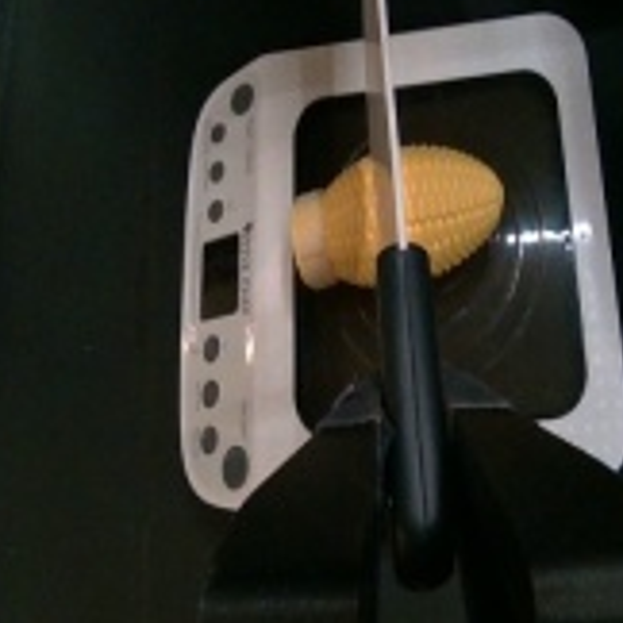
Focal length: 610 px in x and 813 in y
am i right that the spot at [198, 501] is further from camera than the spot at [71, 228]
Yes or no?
No.
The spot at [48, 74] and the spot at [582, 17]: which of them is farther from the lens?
spot at [48, 74]
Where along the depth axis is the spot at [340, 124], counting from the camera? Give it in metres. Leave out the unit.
0.273
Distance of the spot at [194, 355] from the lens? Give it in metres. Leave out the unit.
0.272
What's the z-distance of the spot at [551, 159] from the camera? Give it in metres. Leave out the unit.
0.243
